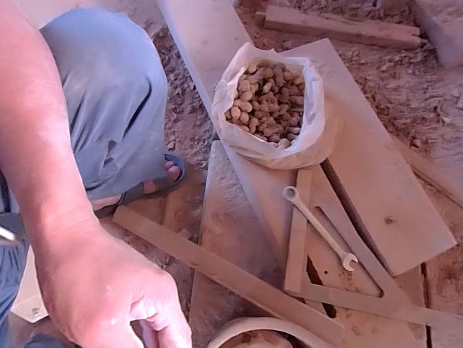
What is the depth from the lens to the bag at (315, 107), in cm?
53.9
